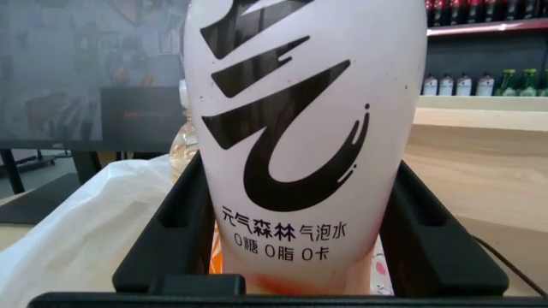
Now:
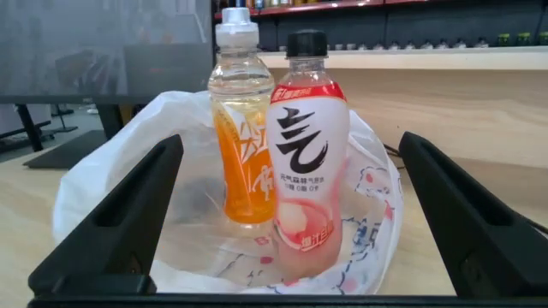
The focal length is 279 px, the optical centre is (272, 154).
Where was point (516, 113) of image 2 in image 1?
out of view
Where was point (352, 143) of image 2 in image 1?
hidden
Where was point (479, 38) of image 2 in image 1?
[486, 73]
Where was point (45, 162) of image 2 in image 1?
[3, 217]
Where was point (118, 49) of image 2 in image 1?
[94, 91]
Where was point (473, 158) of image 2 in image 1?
[504, 224]
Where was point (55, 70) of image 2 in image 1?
[24, 112]
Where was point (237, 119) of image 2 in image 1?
hidden
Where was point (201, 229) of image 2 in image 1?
out of view
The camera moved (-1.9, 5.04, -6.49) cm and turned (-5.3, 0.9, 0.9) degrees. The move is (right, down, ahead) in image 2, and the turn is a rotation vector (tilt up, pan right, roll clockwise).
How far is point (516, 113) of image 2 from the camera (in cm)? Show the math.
Match in image 1: out of view, so can't triangulate
Depth by eye ≈ 41.6 cm
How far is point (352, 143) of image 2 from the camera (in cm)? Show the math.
Match in image 1: hidden, so can't triangulate
Depth by eye ≈ 33.4 cm
